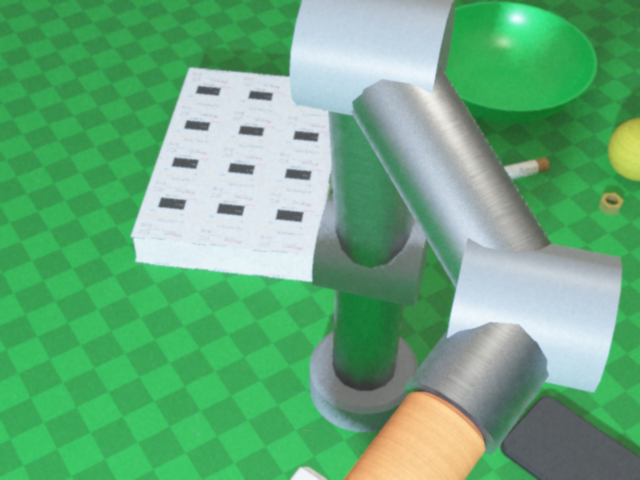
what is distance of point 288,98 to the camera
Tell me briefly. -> Approximately 105.1 centimeters.
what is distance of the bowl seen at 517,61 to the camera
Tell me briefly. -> Approximately 114.6 centimeters.
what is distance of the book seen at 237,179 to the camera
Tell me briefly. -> Approximately 97.0 centimeters.
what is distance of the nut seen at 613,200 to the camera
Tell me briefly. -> Approximately 100.0 centimeters.
